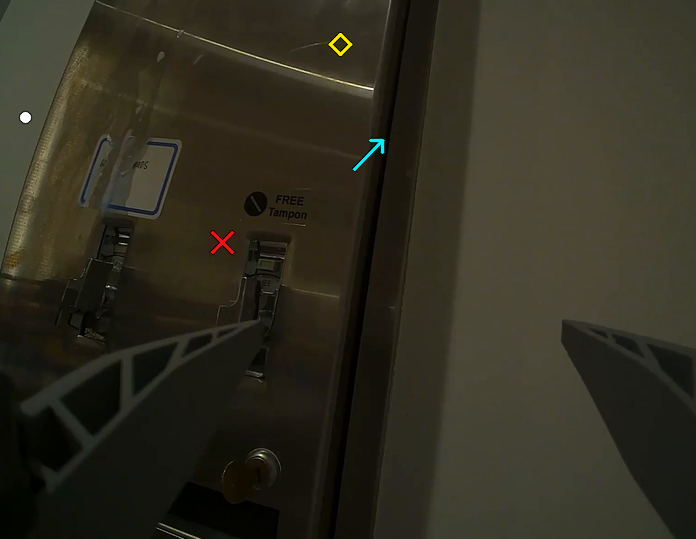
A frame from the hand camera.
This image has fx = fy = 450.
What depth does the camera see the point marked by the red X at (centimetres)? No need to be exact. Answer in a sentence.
Measured from the camera, the point marked by the red X is 29 centimetres away.
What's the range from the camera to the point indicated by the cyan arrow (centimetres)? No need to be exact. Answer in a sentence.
The photo places the point indicated by the cyan arrow at a depth of 30 centimetres.
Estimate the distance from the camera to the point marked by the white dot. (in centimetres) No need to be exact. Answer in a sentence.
The point marked by the white dot appears at a camera distance of 47 centimetres.
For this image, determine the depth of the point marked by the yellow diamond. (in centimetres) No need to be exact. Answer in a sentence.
The point marked by the yellow diamond sits 29 centimetres from the camera.
